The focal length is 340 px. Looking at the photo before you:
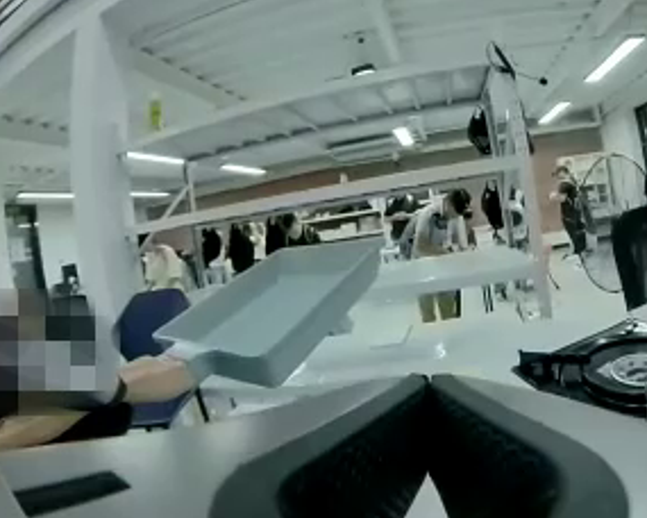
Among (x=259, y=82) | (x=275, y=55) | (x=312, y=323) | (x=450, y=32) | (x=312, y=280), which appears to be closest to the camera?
(x=312, y=323)

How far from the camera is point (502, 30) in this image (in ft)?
7.90

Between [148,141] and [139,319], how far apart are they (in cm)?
84.5

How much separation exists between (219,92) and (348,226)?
304.9cm

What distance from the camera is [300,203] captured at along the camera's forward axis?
1397mm

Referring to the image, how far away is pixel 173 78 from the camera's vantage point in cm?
286.7

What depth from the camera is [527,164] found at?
102.8 centimetres

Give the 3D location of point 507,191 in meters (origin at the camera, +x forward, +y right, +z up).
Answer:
(1.540, 0.918, 0.330)

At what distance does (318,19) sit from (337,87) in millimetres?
1508

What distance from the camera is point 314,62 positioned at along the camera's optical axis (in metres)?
3.04

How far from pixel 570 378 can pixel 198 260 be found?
7.491 feet

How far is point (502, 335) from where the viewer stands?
56.11 inches

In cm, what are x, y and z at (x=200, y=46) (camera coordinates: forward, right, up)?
(254.7, -108.6, 164.8)

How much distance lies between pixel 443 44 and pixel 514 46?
31.49 inches

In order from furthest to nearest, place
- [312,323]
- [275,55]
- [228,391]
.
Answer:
[275,55] → [228,391] → [312,323]

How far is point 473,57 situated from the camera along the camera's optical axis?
1.07 metres

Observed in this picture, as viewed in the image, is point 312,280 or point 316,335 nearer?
point 316,335

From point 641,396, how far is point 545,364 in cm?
12.0

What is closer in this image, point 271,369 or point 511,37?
point 271,369

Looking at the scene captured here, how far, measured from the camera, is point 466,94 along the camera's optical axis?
4.884 ft

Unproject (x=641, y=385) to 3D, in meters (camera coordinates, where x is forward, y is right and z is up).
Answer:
(0.224, 0.279, -0.132)

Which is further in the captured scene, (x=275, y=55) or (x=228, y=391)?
(x=275, y=55)

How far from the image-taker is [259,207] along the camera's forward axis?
4.946 ft
